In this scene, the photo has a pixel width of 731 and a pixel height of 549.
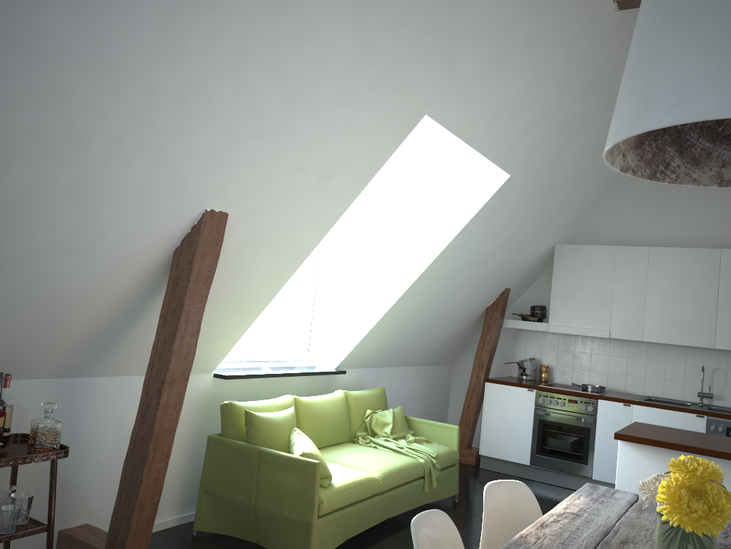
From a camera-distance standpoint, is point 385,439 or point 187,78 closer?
point 187,78

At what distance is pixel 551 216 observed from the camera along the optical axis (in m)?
5.90

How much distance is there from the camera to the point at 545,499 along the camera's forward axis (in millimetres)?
5529

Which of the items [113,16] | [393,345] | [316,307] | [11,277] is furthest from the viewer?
[393,345]

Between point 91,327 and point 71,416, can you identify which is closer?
point 91,327

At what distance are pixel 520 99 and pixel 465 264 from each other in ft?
5.77

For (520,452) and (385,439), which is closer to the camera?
(385,439)

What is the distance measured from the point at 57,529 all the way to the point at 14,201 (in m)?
1.88

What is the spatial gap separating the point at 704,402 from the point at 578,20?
4.09 metres

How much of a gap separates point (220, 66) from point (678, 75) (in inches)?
66.2

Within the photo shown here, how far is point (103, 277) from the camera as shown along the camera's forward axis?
2.94 meters

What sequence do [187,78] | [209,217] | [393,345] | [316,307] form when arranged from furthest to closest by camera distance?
[393,345]
[316,307]
[209,217]
[187,78]

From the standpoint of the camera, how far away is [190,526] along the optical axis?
13.1ft

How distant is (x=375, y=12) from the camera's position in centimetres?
277

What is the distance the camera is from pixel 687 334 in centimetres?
581

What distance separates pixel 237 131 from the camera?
2.79 metres

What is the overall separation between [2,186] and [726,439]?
4.03 m

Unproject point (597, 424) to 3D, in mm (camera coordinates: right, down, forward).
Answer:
(2154, 1386, 5867)

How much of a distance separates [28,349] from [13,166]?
1.08 metres

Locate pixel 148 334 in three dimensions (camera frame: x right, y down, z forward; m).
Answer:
(-1.19, 0.33, 3.46)

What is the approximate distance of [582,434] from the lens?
5.93 m

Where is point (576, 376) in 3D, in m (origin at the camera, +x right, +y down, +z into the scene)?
(2.24, 1.08, 6.73)

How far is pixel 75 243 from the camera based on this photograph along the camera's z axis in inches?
106
